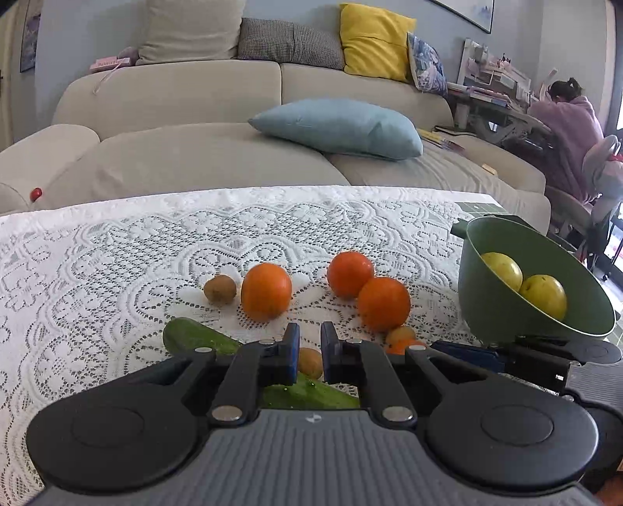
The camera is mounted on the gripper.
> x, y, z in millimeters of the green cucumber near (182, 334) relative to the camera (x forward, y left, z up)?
(174, 86, -49)
